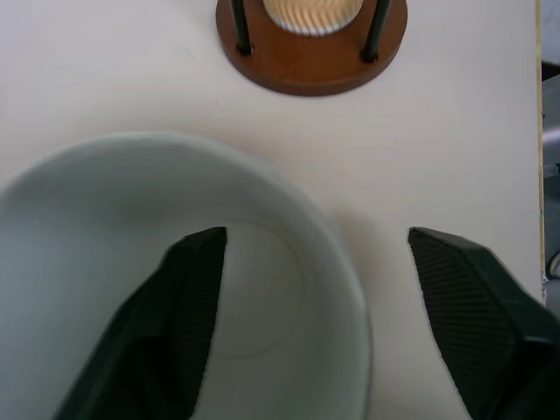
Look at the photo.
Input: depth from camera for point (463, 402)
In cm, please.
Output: 7.1 centimeters
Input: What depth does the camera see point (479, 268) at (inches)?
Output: 2.7 inches
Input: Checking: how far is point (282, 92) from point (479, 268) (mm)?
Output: 142 millimeters
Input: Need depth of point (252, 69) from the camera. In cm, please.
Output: 18.0 centimeters
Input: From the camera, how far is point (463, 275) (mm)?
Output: 70 millimeters
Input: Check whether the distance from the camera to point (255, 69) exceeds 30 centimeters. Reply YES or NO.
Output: NO
